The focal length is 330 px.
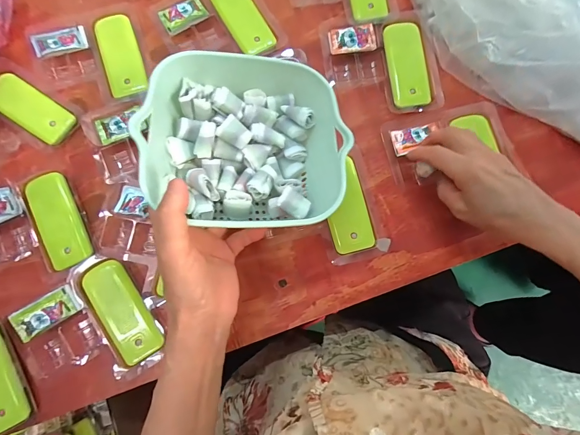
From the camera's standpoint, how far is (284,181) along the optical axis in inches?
12.08

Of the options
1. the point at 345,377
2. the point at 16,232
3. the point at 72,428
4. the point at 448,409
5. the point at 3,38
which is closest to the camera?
the point at 448,409

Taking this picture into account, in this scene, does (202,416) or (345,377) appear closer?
(202,416)

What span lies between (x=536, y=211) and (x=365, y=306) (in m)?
0.27

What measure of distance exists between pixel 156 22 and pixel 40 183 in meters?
0.23

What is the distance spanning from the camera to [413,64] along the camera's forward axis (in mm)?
390

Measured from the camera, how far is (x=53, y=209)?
0.35 metres

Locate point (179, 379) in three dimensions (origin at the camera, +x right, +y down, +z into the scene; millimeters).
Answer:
(-76, 113, 225)

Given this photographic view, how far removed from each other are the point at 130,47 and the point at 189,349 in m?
0.35

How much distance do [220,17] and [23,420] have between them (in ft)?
1.57

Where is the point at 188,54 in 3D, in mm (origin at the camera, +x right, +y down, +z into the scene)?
(-88, -141, 281)

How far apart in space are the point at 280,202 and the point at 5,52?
0.40 metres

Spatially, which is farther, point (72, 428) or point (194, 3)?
point (72, 428)

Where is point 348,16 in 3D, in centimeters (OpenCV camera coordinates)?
(7.3, -25.1, 40.8)

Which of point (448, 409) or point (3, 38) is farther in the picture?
point (3, 38)

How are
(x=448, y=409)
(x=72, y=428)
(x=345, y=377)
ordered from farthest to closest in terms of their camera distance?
(x=72, y=428)
(x=345, y=377)
(x=448, y=409)

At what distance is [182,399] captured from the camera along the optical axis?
0.23 metres

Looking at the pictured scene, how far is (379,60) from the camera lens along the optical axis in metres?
0.39

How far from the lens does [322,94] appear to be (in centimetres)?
30.6

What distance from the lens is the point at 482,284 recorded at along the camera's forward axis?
3.323 ft

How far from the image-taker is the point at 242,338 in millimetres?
335

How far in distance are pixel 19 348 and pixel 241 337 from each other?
0.21m

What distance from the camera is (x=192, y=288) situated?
0.22 metres
